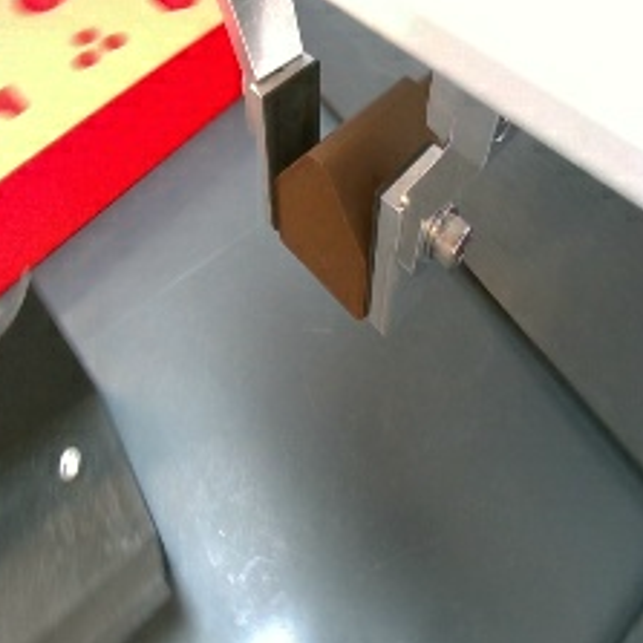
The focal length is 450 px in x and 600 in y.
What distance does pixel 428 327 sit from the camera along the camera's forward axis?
26.3cm

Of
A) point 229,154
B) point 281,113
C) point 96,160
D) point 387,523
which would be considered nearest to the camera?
point 281,113

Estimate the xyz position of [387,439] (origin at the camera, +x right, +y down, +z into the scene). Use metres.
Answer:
(0.034, 0.046, 0.233)

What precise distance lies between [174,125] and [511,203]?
8.85 inches

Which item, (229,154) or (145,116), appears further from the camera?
(229,154)

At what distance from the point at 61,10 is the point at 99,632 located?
1.007 feet

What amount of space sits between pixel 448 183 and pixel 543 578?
166mm

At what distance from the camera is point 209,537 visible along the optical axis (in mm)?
210

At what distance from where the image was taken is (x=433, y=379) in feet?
0.81

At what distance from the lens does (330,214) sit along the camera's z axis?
0.412ft

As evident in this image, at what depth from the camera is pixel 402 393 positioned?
9.62 inches

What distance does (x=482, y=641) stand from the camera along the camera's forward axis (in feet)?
0.63

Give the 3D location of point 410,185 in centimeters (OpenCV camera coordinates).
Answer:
(2.0, -2.3, 10.4)

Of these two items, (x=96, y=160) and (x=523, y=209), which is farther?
(x=96, y=160)

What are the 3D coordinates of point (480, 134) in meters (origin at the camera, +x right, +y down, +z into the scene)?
(0.034, -0.030, 0.096)

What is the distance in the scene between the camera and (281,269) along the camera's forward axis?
0.918 ft

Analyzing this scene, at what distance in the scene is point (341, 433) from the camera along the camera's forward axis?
23.4 cm

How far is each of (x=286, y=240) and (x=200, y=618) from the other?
0.13 metres

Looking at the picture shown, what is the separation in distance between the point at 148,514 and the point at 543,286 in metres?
0.22

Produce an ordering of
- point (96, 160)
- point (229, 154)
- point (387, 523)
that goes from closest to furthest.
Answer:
point (387, 523), point (96, 160), point (229, 154)

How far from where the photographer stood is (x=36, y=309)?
0.19 meters

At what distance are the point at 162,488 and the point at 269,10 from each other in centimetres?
17.1

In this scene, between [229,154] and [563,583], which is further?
[229,154]
